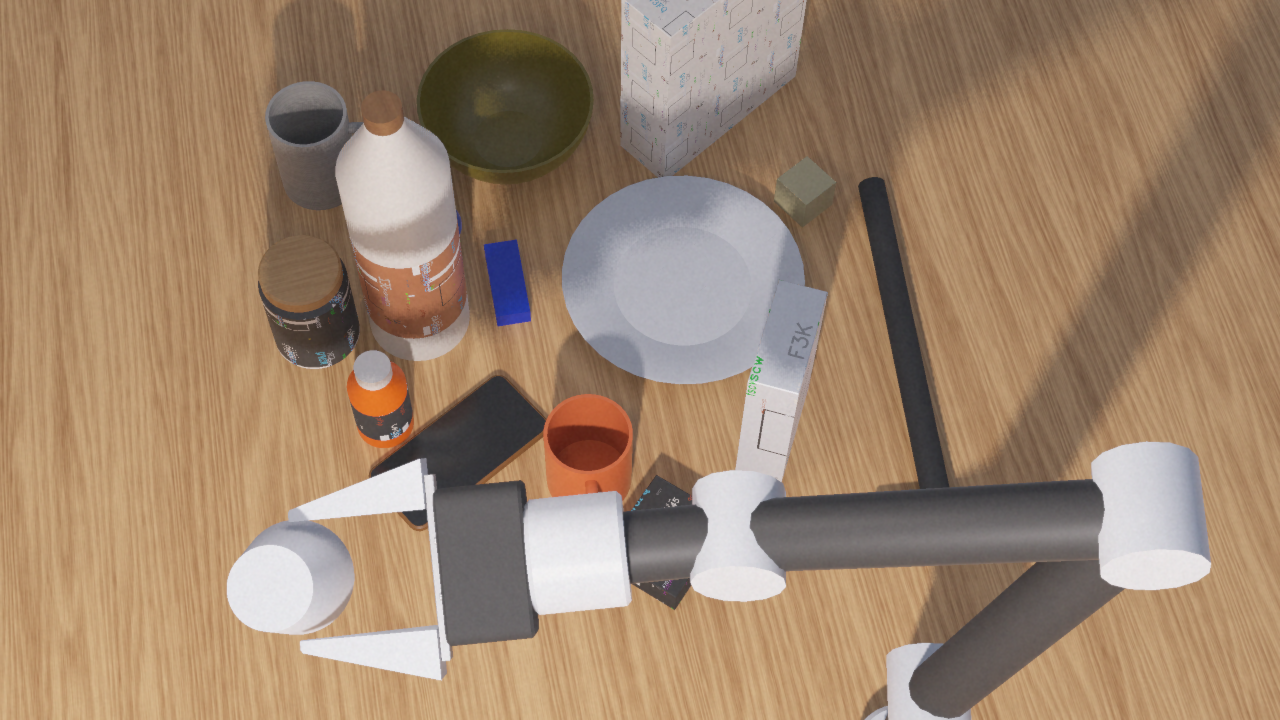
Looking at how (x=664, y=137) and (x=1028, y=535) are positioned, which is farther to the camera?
(x=664, y=137)

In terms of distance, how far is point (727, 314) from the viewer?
64.02 inches

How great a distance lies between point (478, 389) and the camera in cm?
158.2

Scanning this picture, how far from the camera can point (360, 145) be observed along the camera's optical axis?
1378 mm

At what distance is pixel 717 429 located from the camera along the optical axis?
62.06 inches

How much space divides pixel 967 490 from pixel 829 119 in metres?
0.74

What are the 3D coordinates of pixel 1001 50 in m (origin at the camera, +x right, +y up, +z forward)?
(0.349, 0.299, 1.775)

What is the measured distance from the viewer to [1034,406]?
1591 millimetres

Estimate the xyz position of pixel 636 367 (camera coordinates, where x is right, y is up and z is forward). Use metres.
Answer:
(-0.003, -0.006, 1.585)

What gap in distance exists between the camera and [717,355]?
5.244 feet

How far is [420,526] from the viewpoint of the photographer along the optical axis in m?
1.52

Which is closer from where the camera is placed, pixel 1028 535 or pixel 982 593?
pixel 1028 535

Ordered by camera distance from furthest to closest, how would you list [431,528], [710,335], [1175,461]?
[710,335]
[431,528]
[1175,461]

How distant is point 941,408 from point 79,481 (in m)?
0.73

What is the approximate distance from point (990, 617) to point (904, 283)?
524 mm

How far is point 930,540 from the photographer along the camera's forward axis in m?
1.05

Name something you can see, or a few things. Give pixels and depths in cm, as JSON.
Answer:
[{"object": "cup", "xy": [291, 579], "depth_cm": 109.9}, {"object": "jar", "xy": [308, 301], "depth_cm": 150.2}]

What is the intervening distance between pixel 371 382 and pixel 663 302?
290mm
